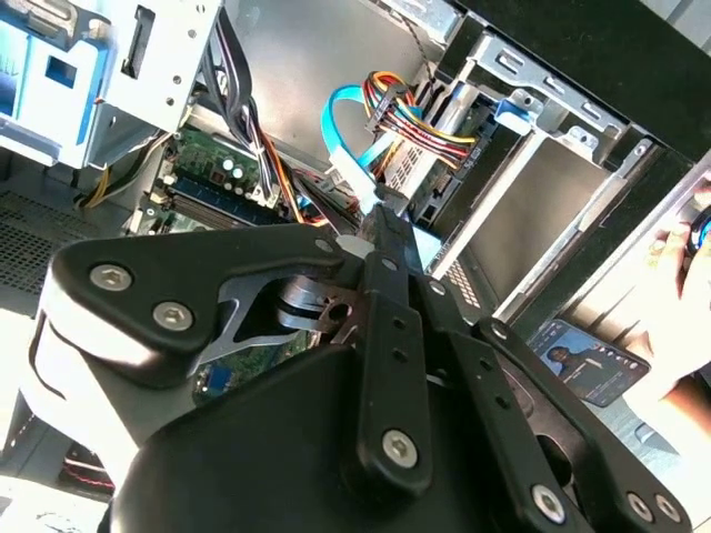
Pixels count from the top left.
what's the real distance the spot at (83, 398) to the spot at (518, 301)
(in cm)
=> about 22.0 centimetres
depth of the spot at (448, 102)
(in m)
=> about 0.250 metres
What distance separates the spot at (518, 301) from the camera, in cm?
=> about 24.4 centimetres
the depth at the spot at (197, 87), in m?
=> about 0.293 metres
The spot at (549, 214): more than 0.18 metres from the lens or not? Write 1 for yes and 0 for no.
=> 1
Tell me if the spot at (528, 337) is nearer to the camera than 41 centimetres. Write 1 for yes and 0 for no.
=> 1
